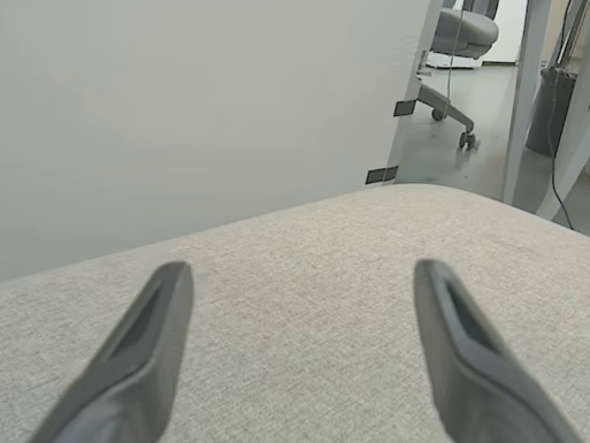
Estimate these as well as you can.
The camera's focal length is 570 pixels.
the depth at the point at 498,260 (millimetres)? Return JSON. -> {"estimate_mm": 391}
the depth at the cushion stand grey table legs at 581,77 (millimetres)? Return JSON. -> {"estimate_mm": 1202}
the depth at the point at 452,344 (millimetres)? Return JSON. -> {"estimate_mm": 83}
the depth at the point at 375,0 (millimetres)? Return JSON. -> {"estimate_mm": 637}
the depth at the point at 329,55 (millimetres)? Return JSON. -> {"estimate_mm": 628}
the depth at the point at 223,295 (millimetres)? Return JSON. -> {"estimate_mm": 289}
